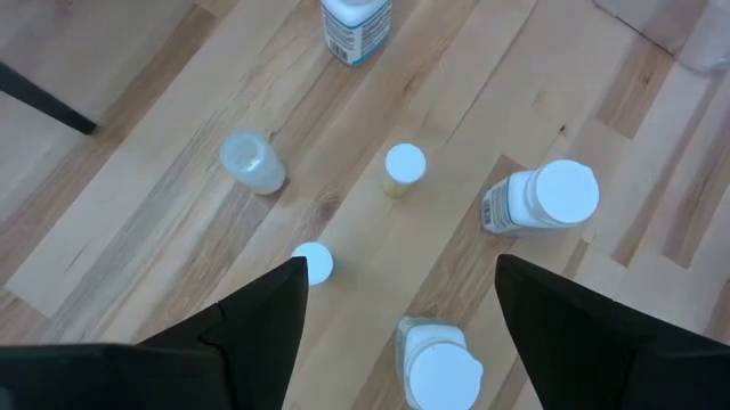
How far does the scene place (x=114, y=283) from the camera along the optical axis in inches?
10.93

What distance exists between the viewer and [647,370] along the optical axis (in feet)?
0.181

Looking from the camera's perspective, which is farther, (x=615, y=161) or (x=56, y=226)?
(x=615, y=161)

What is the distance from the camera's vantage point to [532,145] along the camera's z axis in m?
0.311

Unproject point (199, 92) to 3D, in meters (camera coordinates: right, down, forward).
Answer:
(-0.141, -0.097, 0.305)

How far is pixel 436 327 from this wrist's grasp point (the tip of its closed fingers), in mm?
129

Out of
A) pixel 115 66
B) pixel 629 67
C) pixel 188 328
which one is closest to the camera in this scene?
pixel 188 328

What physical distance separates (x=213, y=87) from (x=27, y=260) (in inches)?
7.62

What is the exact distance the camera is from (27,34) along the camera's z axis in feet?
1.004

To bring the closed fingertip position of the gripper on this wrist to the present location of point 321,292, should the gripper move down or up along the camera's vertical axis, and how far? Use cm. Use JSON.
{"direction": "down", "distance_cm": 4.5}

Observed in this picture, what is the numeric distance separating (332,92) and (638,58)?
0.276 metres

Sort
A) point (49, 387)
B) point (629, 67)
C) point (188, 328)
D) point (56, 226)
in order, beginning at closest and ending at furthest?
1. point (49, 387)
2. point (188, 328)
3. point (56, 226)
4. point (629, 67)

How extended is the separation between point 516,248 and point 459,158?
86mm

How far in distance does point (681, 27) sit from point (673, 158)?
4.99 inches

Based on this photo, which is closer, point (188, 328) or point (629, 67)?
point (188, 328)

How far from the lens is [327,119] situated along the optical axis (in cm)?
30.7

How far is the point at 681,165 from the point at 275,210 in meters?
0.345

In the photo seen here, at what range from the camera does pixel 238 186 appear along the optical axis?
0.294m

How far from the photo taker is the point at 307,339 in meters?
0.278

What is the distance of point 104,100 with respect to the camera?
0.300 meters

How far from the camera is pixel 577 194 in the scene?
21.8 centimetres

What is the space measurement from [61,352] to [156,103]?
32.0 cm

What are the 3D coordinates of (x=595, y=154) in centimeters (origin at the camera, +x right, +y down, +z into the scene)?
(19.4, -4.7, 31.2)

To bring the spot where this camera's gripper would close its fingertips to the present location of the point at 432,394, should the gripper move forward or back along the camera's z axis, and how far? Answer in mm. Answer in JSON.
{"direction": "forward", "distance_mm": 85}

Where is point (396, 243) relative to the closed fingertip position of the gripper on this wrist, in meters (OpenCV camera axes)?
(0.012, 0.008, 0.183)

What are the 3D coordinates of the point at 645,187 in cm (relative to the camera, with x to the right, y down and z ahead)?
(23.4, -1.9, 30.9)

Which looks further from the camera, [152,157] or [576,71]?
[576,71]
